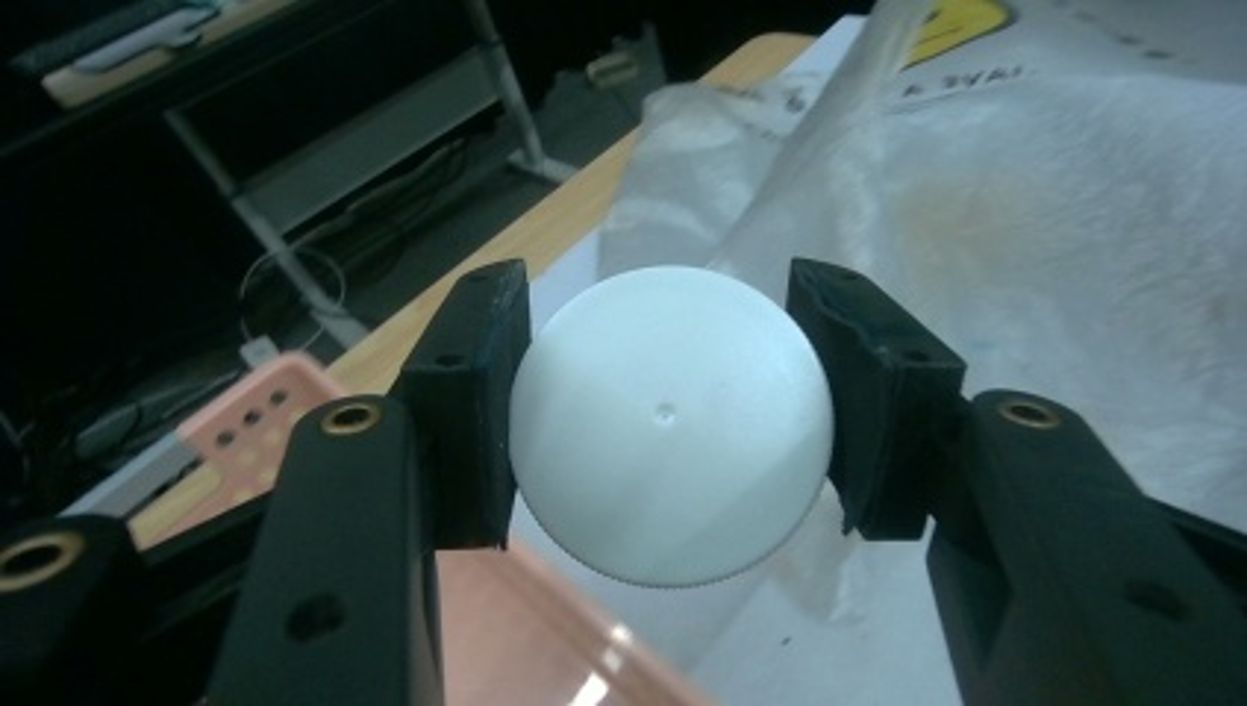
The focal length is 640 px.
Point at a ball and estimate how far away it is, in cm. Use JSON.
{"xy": [669, 428], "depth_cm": 8.7}
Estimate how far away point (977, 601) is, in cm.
7.2
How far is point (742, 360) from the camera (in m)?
0.09
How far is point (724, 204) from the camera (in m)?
0.42
